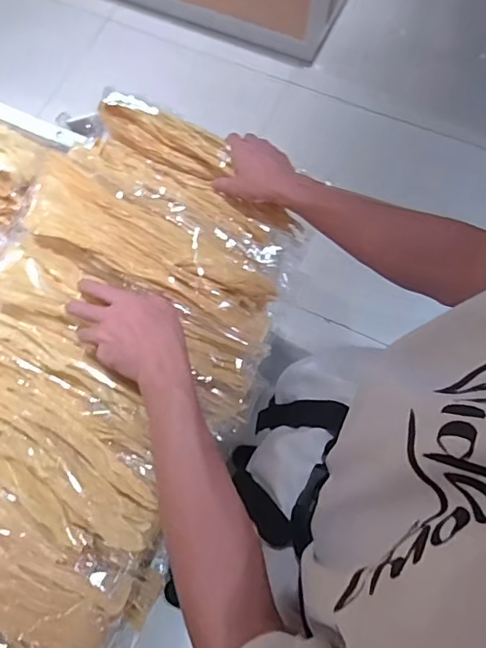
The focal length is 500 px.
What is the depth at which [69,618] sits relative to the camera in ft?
1.59

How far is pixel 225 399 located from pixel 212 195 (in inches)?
12.01

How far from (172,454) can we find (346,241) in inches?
12.07

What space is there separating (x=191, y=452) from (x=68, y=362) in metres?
0.21

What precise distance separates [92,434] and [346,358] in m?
0.30

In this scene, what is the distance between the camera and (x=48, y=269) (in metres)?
0.59

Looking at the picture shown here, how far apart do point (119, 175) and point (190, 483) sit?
0.45 m

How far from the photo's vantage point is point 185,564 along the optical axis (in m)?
0.40

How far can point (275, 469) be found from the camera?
0.51 meters

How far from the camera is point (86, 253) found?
2.089 ft

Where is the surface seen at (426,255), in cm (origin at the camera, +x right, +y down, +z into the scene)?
(17.6, -7.2, 50.9)

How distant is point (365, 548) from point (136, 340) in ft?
0.92

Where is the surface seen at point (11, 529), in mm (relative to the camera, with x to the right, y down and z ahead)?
(-245, 209, 512)

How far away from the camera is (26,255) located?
586 mm

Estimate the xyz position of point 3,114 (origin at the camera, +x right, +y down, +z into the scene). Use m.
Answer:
(-0.415, -0.362, 0.790)

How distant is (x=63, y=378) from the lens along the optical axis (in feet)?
1.82

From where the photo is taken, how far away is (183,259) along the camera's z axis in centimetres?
61.7

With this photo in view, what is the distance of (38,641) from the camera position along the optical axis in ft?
1.55
